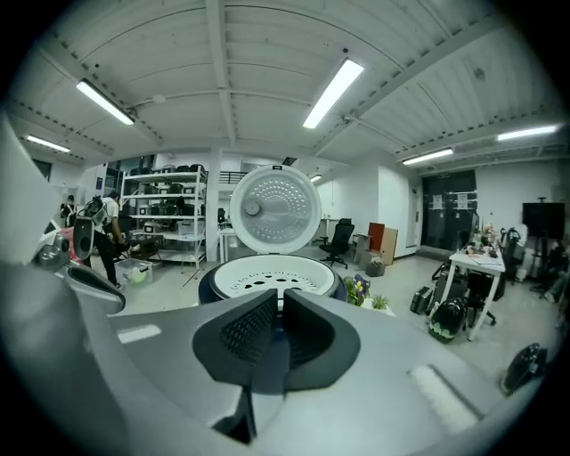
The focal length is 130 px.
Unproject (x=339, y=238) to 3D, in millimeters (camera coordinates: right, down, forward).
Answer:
(1319, 325, 2988)

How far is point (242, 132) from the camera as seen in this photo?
2.529m

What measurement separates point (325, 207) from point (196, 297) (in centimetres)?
453.6

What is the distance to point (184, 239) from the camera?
1.970 m

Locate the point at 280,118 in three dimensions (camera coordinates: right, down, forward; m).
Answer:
(-0.051, -1.933, 2.109)

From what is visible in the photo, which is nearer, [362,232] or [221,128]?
[221,128]

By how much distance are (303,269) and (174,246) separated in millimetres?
3717

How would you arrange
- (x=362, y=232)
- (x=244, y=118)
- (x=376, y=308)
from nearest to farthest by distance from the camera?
(x=376, y=308) → (x=244, y=118) → (x=362, y=232)

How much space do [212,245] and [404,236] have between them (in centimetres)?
502.9

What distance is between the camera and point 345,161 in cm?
350.3

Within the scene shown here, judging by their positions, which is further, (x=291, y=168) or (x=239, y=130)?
(x=239, y=130)

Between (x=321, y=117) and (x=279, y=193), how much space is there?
1841 mm

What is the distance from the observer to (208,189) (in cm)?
275.7

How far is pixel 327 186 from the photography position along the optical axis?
472.6 cm

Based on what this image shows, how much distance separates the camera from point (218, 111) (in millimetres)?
1813

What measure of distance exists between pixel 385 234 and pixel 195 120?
4.577 meters

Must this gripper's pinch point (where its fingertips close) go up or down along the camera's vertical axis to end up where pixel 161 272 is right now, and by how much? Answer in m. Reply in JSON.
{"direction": "down", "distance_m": 0.814}

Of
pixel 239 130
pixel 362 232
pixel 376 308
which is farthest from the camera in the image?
pixel 362 232

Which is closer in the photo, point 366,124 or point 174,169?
point 366,124

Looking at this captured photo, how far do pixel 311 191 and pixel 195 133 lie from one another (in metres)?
3.403

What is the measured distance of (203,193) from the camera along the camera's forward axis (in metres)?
2.734

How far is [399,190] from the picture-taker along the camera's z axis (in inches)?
113.26

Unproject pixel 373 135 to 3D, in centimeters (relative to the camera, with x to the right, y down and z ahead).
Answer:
(190.0, -185.5, 221.5)

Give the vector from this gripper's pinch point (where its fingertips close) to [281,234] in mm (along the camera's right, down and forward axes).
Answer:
(4, -22, 291)

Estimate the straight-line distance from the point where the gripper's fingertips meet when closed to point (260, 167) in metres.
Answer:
0.352

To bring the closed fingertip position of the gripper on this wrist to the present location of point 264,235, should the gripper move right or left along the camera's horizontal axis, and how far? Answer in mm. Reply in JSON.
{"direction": "left", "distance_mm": 48}

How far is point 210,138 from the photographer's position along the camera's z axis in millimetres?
2620
